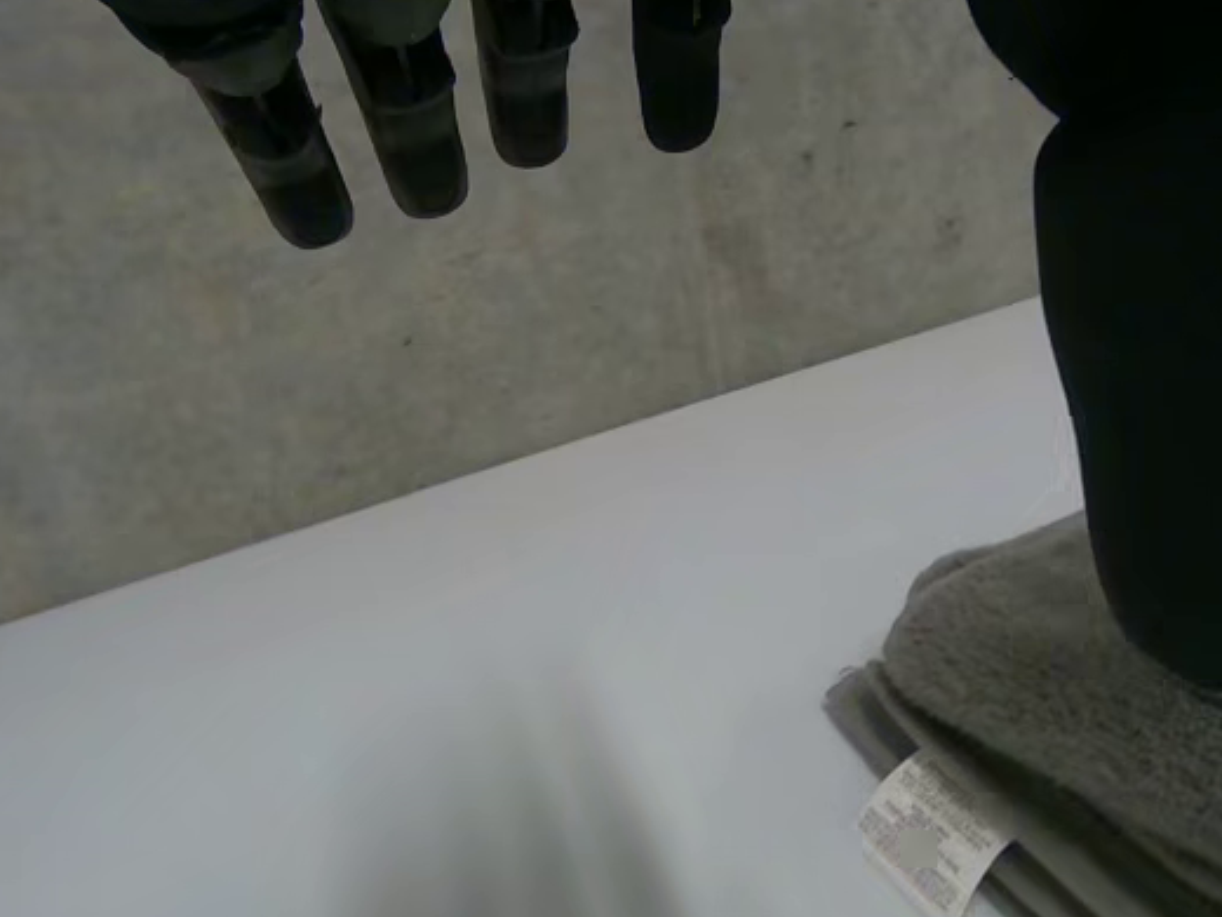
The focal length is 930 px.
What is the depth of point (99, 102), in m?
0.506
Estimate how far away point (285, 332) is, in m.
0.578
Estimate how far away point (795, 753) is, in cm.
31.2
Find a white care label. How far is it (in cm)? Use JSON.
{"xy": [929, 831], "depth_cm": 26.2}
